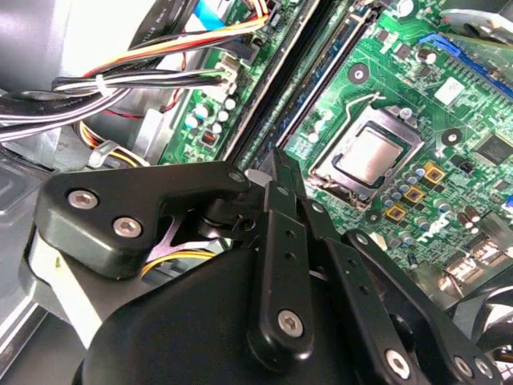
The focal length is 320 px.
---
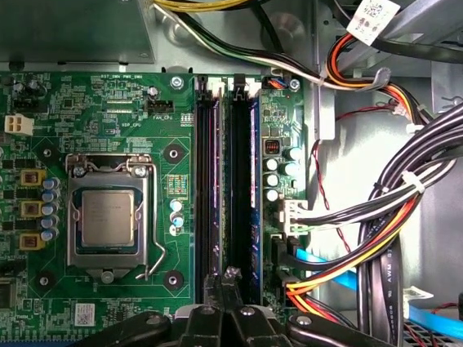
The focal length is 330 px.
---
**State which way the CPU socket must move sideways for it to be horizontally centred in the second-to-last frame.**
left

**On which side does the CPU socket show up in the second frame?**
left

